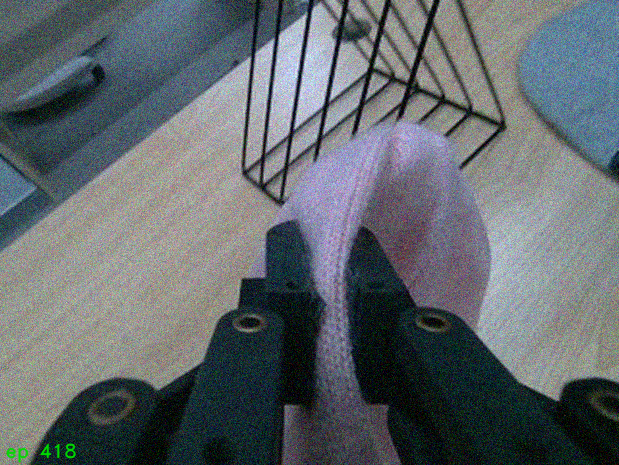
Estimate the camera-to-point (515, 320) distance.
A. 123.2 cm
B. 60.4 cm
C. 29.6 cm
C

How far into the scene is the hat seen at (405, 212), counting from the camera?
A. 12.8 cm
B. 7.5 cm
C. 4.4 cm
A

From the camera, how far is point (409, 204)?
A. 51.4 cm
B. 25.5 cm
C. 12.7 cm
C

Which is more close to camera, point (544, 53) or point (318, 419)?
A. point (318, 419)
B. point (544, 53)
A

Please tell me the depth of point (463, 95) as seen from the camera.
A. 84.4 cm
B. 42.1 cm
B

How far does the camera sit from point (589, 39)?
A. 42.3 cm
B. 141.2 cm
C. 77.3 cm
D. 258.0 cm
A

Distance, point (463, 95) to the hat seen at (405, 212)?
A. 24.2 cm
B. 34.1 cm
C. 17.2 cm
B

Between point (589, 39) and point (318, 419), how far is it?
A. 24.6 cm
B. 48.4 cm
B

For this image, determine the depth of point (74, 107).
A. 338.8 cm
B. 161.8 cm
B

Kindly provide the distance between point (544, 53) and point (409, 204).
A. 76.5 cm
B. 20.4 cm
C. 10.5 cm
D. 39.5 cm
D

